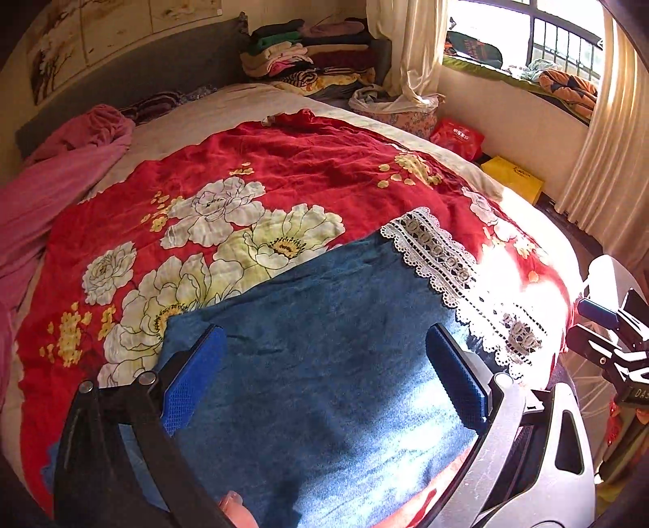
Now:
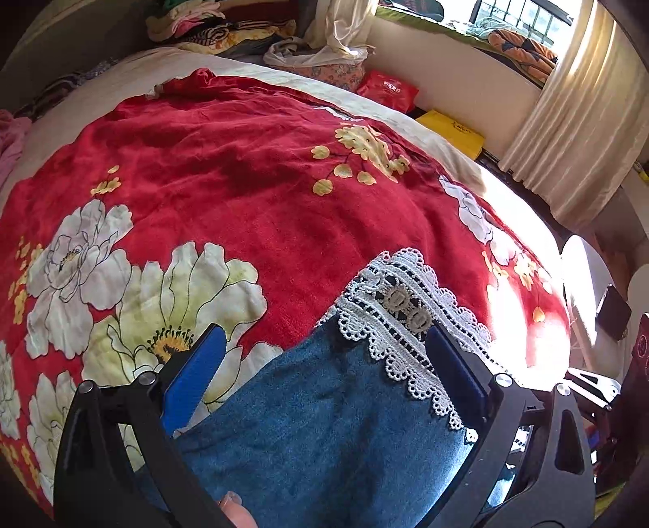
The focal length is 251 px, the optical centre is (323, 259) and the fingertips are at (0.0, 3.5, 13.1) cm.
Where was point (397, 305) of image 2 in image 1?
[413, 229]
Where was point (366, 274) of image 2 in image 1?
[398, 216]
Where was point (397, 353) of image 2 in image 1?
[411, 252]
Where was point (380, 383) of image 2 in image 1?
[400, 264]
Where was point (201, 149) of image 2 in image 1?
[310, 160]
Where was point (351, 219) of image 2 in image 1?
[397, 199]
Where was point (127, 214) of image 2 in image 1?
[261, 187]
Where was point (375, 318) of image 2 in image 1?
[399, 231]
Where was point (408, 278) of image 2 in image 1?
[419, 216]
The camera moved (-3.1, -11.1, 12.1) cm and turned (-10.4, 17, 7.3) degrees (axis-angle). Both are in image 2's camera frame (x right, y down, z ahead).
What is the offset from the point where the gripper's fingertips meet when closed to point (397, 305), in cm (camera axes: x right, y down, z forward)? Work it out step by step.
Same point in image 1: (413, 229)
Lens distortion: small
Corrected for the turn = (413, 229) rotated by (10.4, -17, -7.3) degrees = (330, 178)
Parallax in y = 178 - 305 = -127 px
Pixels from centre = 178 - 259 = -81 px
Depth = (focal length × move down - pixels from centre × move ahead) / parallax = (251 × (-11.1) - (-81) × 12.1) / (-127) = (-2786.1 - (-980.1)) / (-127) = -1806 / (-127) = 14.2 cm
Right of the camera ≈ 4.4 cm
Down from the camera ≈ 2.7 cm
Offset = (right, down, depth) - fingertips = (4.4, 2.7, 14.2) - (0.0, 3.5, 13.1) = (4.4, -0.8, 1.1) cm
If I closed now, would that point be between the fingertips? maybe
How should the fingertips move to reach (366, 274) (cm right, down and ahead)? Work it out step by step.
Same point in image 1: (398, 216)
Lens distortion: small
Corrected for the turn = (398, 216) rotated by (10.4, -17, -7.3) degrees = (314, 165)
Parallax in y = 165 - 274 = -109 px
Pixels from centre = 165 - 259 = -94 px
Depth = (focal length × move down - pixels from centre × move ahead) / parallax = (251 × (-11.1) - (-94) × 12.1) / (-109) = (-2786.1 - (-1137.4)) / (-109) = -1648.7 / (-109) = 15.1 cm
Right of the camera = (x - centre x) × depth / focal length = (366 - 323) × 15.1 / 251 = 2.6 cm
Down from the camera = (y - centre y) × depth / focal length = (274 - 259) × 15.1 / 251 = 0.9 cm
Offset = (right, down, depth) - fingertips = (2.6, 0.9, 15.1) - (0.0, 3.5, 13.1) = (2.6, -2.6, 2.0) cm
If I closed now, would that point be between the fingertips? no
